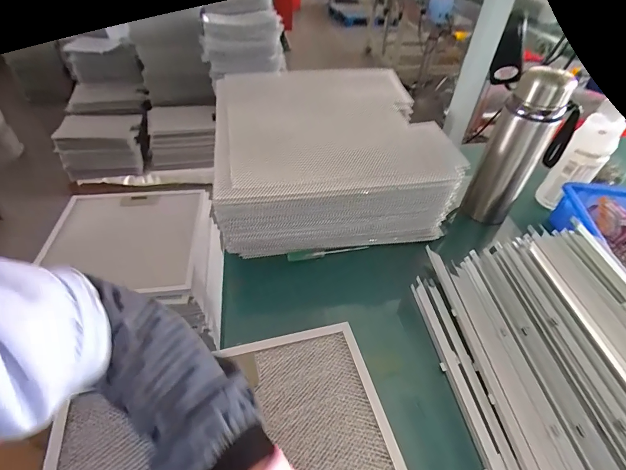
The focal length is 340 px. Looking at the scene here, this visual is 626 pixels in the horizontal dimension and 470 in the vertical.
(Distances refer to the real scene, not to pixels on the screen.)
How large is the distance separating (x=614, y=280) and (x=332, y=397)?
0.363m

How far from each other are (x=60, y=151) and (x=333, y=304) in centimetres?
136.5

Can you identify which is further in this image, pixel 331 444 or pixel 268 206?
pixel 268 206

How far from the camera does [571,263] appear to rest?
43.7cm

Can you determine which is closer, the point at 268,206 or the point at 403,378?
the point at 268,206

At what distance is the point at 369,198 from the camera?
0.471 meters

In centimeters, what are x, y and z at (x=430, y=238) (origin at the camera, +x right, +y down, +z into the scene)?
(19.6, 0.6, 57.1)

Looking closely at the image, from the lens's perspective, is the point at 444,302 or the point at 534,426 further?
the point at 444,302

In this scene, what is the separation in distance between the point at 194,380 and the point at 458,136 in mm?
605

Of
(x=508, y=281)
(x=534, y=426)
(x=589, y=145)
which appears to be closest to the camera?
(x=534, y=426)

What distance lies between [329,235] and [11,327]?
375mm

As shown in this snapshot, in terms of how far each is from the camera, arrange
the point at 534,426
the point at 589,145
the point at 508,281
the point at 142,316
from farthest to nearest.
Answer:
the point at 589,145
the point at 508,281
the point at 534,426
the point at 142,316

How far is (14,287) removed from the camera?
22.5 cm

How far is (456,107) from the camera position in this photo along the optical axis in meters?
0.619

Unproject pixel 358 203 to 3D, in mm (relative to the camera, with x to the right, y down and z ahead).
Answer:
(63, -44, 477)

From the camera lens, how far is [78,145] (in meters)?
1.435

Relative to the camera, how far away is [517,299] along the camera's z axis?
444 millimetres

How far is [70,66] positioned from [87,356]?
172.8cm

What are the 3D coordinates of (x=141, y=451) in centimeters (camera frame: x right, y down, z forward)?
(-17.3, 21.9, 34.7)

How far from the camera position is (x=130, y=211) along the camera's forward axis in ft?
2.954

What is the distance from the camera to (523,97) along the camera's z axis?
49.9 cm

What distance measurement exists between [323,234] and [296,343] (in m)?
0.166

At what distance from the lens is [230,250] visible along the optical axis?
1.696 feet
